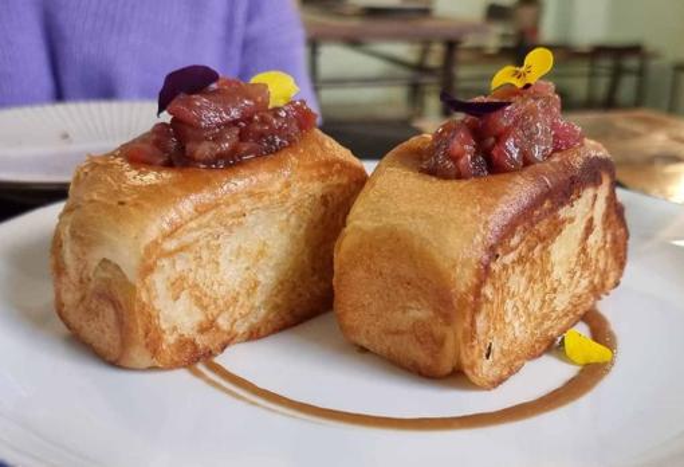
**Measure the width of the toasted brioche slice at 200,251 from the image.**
Approx. 5.6 cm

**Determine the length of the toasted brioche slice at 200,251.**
Approx. 10.0 cm

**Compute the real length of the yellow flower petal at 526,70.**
Approx. 2.2 cm

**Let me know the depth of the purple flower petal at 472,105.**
Approx. 37.2 cm

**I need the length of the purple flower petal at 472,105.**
Approx. 2.1 cm

